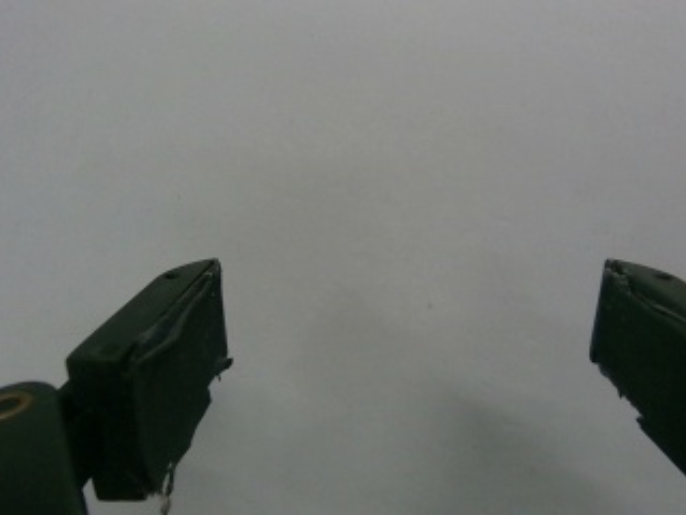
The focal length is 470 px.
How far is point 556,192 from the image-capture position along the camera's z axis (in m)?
0.172

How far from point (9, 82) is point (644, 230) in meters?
0.250

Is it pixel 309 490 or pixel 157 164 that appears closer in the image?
pixel 309 490

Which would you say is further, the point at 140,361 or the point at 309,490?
the point at 309,490

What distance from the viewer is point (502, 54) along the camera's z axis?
21.4 cm

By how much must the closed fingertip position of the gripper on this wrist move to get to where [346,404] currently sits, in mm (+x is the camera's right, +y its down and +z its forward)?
(-14, 32, 18)

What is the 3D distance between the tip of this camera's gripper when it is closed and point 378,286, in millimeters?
37

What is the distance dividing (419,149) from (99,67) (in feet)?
0.443

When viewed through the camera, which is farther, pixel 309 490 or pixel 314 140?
pixel 314 140

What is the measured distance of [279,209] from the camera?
0.532ft

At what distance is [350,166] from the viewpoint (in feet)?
0.569

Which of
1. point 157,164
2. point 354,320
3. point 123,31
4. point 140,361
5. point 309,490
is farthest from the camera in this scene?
point 123,31

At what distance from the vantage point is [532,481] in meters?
0.121

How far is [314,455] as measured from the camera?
0.123 m

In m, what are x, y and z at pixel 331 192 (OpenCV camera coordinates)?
(-0.004, -0.023, 0.167)

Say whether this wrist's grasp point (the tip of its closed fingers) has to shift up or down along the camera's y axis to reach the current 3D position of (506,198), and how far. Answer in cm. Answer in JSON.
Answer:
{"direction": "up", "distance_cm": 3.0}

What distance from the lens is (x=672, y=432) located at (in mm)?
73

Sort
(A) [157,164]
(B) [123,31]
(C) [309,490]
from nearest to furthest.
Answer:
(C) [309,490]
(A) [157,164]
(B) [123,31]

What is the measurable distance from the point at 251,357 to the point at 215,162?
0.249 feet

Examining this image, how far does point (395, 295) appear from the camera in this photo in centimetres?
14.7

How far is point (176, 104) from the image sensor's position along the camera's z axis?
186 mm

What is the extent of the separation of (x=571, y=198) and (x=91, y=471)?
168 mm

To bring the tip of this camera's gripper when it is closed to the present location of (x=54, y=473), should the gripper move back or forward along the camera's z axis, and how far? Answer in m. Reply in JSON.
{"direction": "back", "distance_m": 0.059}

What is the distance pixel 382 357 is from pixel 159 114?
0.126 meters

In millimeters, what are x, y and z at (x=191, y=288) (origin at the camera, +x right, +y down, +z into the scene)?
(-27, 6, 84)

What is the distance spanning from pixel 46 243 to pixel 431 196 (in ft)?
0.422

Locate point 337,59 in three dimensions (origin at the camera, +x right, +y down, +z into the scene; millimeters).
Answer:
(-2, -88, 206)
